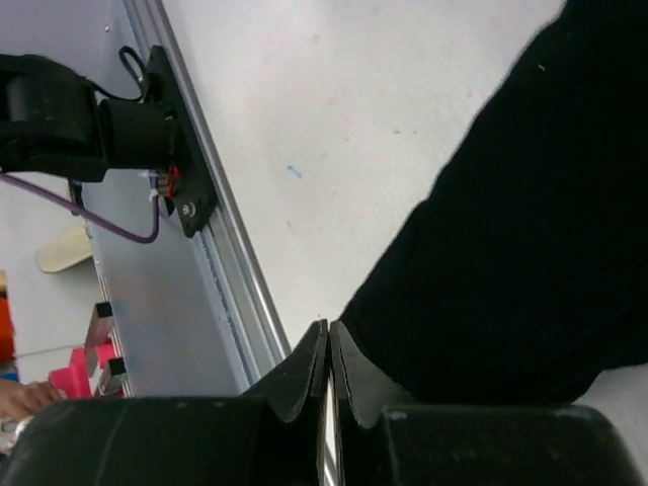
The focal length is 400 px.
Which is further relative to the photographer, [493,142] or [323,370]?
[493,142]

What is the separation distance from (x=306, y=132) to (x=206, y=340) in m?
0.259

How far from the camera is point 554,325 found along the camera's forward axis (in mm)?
134

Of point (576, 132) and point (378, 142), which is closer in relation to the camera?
point (576, 132)

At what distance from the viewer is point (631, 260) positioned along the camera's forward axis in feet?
0.384

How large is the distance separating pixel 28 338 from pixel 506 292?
2.075m

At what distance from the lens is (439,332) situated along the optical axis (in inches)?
6.52

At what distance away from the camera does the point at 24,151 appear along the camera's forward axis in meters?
0.300

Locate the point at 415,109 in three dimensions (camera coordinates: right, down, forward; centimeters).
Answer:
(3.9, -6.6, 18.8)

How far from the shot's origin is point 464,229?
0.157 meters

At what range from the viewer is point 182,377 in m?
0.482

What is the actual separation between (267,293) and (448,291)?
180 mm

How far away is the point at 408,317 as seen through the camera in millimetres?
178

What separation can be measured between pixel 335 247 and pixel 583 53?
0.157 m

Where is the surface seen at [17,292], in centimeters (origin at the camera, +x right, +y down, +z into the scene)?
(-135.8, 18.4, 169.9)

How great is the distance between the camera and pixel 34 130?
287 millimetres

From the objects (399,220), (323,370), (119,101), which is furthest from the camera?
(119,101)

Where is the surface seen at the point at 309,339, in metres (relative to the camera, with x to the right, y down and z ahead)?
(-0.007, 0.026, 0.113)

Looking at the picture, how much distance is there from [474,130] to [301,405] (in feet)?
0.415

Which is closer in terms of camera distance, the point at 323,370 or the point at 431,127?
the point at 323,370

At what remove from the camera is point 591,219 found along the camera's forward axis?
0.408ft

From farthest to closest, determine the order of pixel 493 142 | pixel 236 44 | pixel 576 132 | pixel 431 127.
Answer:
pixel 236 44 > pixel 431 127 > pixel 493 142 > pixel 576 132

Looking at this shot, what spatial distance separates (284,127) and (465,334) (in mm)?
184
